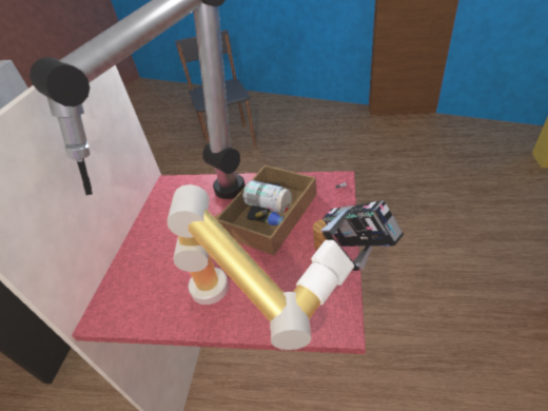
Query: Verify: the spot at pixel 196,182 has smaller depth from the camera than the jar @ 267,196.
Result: no
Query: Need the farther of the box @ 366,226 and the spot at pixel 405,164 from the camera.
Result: the spot at pixel 405,164
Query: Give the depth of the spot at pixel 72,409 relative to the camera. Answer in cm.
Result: 170.7 cm
